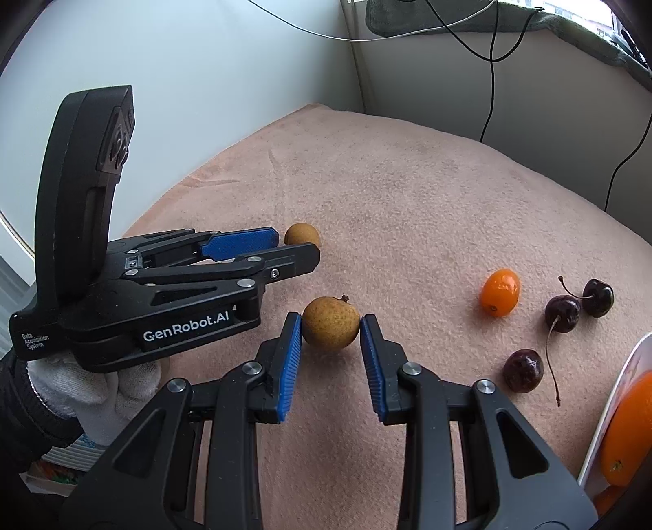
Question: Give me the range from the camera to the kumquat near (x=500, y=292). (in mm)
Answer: 114 millimetres.

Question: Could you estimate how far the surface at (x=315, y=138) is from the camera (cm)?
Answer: The surface at (x=315, y=138) sits about 29.4 centimetres away.

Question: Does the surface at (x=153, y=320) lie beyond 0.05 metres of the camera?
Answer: yes

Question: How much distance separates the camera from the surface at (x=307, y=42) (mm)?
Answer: Depth: 304 millimetres.

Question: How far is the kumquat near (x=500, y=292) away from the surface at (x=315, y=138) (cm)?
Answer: Looks like 27.2 centimetres.

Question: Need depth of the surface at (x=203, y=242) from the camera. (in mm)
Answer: 154 millimetres.

